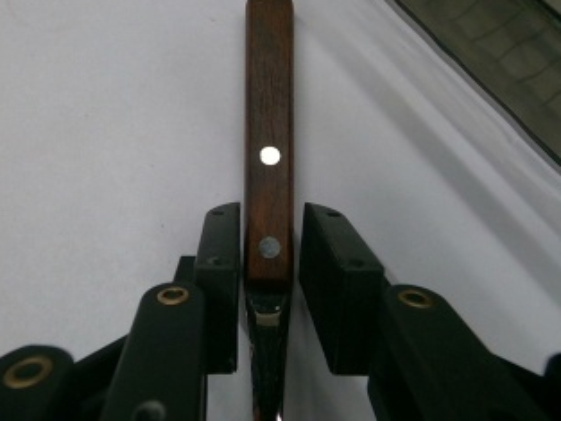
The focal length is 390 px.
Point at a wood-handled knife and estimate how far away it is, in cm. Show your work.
Pixel: (269, 126)
Edges: (244, 207), (293, 207)
Size in pixels = 293 - 244 = 49 px
Real size ≈ 1.1 cm
Depth = focal length · real size / size in pixels = 390 · 1.1 / 49 = 8.8 cm
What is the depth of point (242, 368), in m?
0.085
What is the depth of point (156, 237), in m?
0.115
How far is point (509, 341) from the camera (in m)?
0.103
